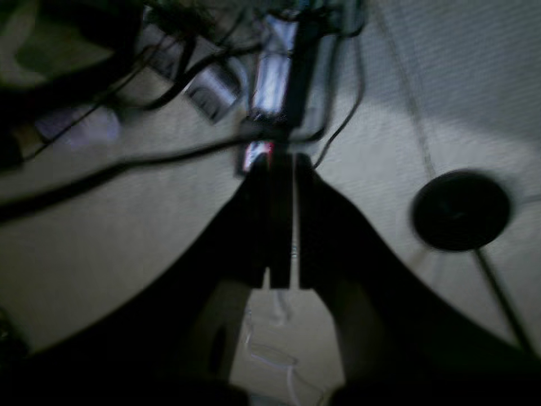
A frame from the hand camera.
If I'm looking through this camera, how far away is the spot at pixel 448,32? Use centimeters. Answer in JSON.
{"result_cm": 41.1}
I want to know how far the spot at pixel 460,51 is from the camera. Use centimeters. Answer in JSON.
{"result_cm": 41.8}
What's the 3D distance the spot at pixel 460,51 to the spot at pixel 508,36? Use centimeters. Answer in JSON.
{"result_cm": 6.2}
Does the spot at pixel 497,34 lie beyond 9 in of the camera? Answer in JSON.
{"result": true}
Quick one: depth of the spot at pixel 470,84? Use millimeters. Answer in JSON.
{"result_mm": 435}
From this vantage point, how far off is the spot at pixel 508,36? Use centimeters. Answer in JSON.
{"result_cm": 40.0}
